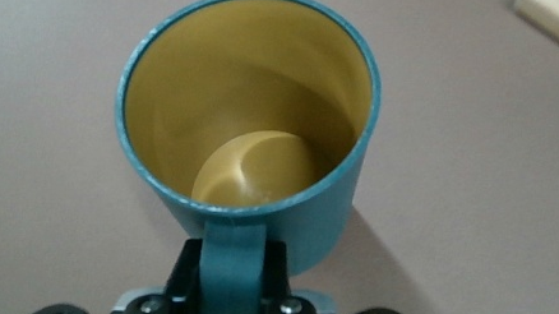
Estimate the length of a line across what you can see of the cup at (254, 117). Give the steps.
Physical span ≈ 10.6 cm
Opposite edges: (201, 1), (320, 259)
Apparent span = √((320 − 201)² + (259 − 1)²) = 284 px
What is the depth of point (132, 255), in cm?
25.6
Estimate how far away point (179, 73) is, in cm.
18.9
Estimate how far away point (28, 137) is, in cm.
31.5
